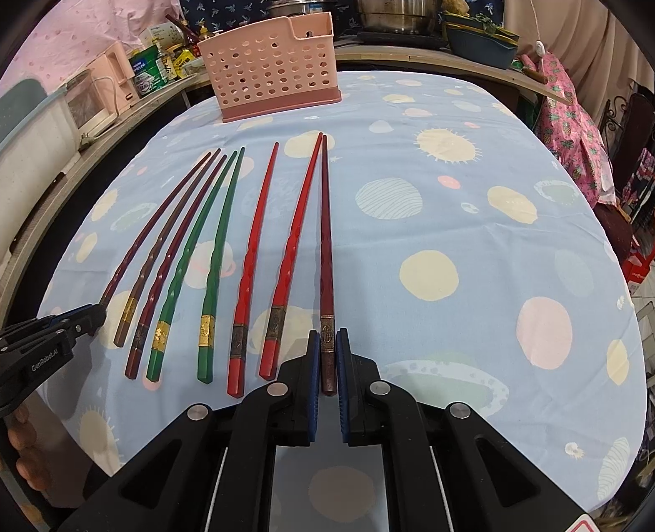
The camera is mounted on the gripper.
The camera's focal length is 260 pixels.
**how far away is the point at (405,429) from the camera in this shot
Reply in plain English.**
That's 5.2 centimetres.

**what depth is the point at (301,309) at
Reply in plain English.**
14.0 centimetres, roughly.

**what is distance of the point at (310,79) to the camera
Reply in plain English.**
Close to 28.7 centimetres.

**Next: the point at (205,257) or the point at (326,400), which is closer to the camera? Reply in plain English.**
The point at (326,400).

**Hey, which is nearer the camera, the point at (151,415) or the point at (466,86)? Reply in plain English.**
The point at (151,415) is in front.

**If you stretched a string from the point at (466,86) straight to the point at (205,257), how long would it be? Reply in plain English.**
approx 53.5 centimetres

